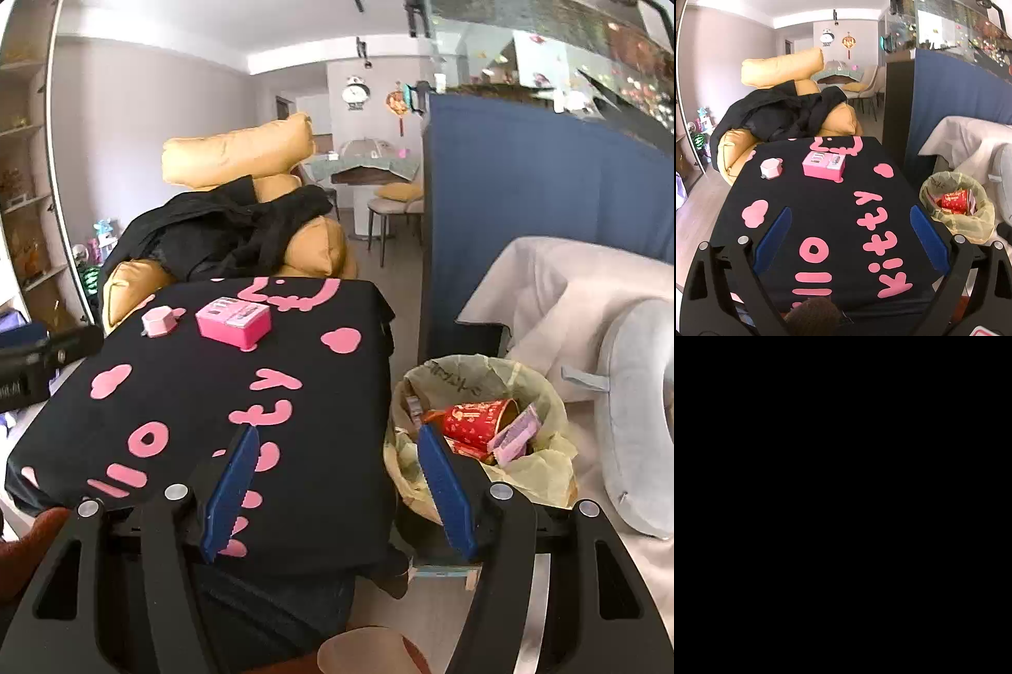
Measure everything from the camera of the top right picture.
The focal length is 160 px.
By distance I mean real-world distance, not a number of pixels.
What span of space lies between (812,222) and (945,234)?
29.8 cm

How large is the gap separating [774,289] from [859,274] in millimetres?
155

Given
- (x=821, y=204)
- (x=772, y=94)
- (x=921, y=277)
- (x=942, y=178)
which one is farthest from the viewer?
(x=772, y=94)

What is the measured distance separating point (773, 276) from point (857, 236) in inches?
7.34

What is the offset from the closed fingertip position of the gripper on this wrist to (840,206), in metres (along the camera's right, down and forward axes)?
(-0.012, 0.059, 0.241)

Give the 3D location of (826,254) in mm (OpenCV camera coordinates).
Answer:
(-34, 163, 268)

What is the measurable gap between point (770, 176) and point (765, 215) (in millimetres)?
144

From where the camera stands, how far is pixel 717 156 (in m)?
0.612

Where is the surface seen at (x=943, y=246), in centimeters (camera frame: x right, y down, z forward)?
(5.1, 4.1, 6.4)

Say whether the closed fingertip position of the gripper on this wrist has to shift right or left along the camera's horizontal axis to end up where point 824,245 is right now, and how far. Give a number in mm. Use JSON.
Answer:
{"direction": "left", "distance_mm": 44}

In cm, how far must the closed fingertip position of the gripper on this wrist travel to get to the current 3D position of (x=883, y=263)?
20.1

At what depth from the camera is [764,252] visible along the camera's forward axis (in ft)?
0.225

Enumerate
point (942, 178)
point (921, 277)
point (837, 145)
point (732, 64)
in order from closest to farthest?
point (921, 277) < point (942, 178) < point (837, 145) < point (732, 64)

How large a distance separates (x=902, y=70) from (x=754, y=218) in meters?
0.788

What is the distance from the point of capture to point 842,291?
203 millimetres

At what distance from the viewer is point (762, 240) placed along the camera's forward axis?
0.071 metres

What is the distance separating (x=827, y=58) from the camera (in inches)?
139.77

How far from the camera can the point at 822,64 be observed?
3.358 feet

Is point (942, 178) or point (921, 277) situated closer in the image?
point (921, 277)

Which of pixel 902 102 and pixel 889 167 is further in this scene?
pixel 902 102

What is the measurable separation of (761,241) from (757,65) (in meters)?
1.248

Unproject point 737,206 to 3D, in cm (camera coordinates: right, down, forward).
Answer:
(-28.3, 10.2, 34.2)

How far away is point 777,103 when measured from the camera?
2.324 feet

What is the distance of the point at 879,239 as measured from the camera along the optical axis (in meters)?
0.297

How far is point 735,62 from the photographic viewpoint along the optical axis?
1.855 m

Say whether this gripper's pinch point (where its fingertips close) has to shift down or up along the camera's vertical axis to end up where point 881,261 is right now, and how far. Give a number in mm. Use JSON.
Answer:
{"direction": "down", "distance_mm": 144}

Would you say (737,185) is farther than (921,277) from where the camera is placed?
Yes
